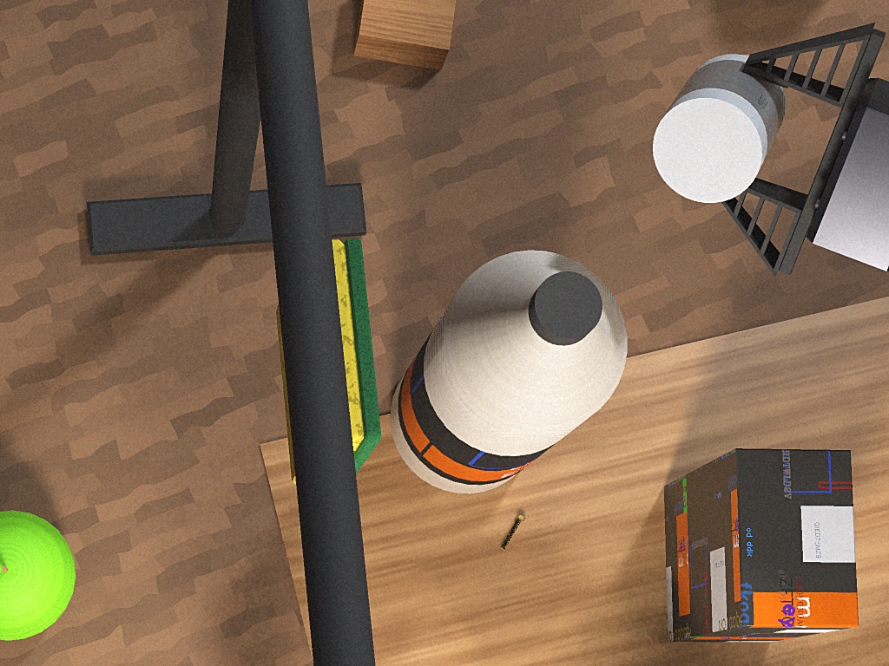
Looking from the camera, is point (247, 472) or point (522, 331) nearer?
point (522, 331)

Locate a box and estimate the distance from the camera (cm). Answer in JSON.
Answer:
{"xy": [761, 547], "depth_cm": 102.7}

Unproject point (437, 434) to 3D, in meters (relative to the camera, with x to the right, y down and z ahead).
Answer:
(-0.004, 0.053, 1.047)

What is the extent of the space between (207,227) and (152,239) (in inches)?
1.27

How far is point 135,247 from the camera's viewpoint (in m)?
1.161

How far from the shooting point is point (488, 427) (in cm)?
96.0

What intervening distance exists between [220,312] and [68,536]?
0.155 m

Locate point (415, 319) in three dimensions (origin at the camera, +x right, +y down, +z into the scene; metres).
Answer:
(-0.017, -0.008, 1.188)

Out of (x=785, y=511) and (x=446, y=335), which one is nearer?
(x=446, y=335)

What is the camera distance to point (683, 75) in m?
1.242

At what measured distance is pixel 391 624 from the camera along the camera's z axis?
114.8 cm

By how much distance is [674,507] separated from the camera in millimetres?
1160

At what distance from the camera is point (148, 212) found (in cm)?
116.5

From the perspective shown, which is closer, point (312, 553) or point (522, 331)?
point (312, 553)

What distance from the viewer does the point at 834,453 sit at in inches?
41.04

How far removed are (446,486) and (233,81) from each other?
1.083 ft

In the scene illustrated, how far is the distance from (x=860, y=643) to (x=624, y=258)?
0.266m

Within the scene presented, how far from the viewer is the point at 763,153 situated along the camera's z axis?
2.830 feet

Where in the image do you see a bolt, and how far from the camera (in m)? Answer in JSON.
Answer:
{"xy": [512, 531], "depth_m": 1.165}
